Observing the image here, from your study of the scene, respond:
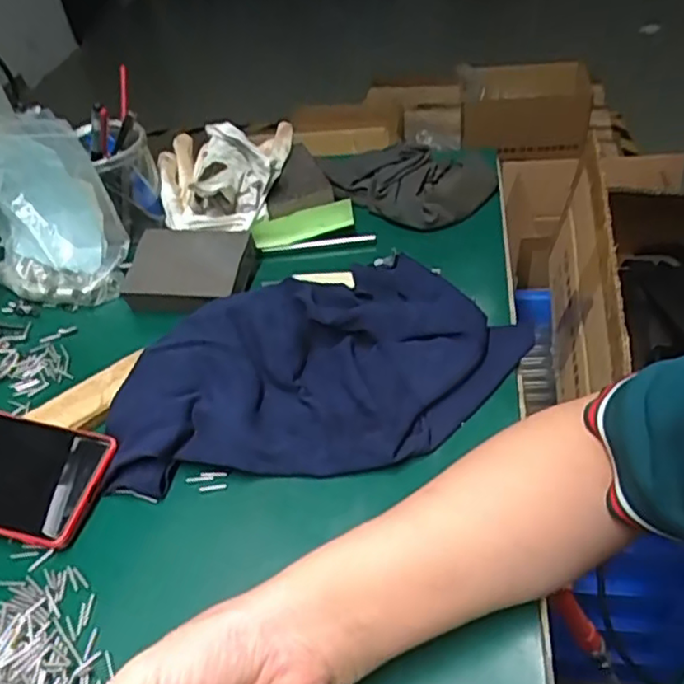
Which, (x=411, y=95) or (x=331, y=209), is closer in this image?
(x=331, y=209)

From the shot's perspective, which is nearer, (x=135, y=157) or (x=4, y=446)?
(x=4, y=446)

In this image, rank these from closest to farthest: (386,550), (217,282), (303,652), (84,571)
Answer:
(303,652), (386,550), (84,571), (217,282)

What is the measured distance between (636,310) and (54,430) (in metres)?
0.63

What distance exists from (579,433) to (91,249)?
433 millimetres

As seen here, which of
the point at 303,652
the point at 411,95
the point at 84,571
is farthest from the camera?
the point at 411,95

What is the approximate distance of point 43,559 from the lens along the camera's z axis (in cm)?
39.0

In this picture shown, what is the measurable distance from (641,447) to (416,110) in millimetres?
2057

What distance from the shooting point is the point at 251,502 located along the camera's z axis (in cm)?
40.7

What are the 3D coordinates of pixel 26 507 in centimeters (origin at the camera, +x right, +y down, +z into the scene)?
(-19.2, 10.1, 39.7)

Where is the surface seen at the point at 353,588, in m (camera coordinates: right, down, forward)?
(0.005, 0.111, 0.291)

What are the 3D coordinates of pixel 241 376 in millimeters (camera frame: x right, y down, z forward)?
(-70, 24, 452)

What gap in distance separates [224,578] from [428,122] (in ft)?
7.09

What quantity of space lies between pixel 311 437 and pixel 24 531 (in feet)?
0.60

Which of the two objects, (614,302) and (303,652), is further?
(614,302)

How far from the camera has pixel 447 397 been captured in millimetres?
435

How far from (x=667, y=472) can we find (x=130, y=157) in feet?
1.62

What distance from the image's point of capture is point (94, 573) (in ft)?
1.25

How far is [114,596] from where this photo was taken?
0.37m

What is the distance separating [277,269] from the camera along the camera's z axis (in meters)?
0.58

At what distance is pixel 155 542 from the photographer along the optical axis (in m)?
0.39

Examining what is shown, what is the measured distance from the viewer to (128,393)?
0.46m

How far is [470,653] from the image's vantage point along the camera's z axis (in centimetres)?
32.5
